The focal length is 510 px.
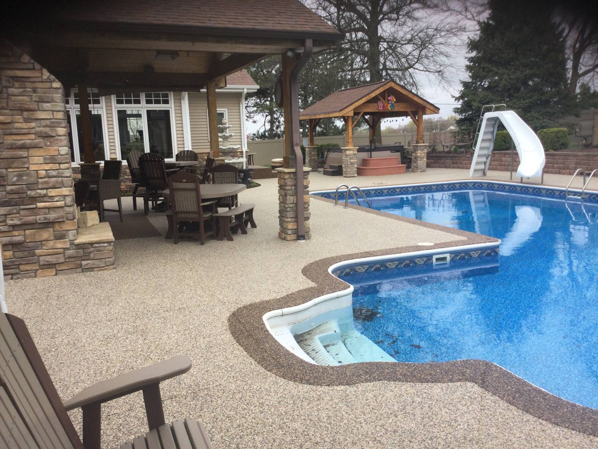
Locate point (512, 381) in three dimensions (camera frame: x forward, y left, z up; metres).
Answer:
(3.12, -1.32, -0.97)

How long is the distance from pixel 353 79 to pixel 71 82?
650 inches

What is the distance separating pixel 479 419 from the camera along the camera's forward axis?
2.73 meters

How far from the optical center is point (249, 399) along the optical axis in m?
3.02

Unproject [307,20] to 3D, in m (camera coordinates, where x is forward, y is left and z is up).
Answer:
(6.68, -0.12, 2.68)

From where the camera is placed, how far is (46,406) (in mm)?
1720

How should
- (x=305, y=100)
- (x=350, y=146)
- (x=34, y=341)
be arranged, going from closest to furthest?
(x=34, y=341)
(x=350, y=146)
(x=305, y=100)

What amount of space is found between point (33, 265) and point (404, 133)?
25.3 meters

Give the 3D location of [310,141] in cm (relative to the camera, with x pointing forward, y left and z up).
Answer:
(2083, -47, 339)

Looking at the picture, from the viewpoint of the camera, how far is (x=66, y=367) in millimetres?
3469

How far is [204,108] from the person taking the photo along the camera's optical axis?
625 inches

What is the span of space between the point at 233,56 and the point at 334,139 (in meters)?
16.9

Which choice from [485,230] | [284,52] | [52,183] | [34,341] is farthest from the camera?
[485,230]

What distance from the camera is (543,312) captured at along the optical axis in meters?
5.48

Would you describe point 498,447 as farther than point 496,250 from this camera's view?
No

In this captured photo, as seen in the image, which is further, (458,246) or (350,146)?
(350,146)

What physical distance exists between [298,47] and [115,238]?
13.0ft

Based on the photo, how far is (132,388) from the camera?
6.01 feet

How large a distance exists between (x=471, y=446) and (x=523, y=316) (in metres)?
3.28

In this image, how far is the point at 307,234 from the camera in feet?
24.9

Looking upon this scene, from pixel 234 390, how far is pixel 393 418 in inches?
38.8

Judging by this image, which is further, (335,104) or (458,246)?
(335,104)

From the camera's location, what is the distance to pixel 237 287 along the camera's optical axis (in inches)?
208
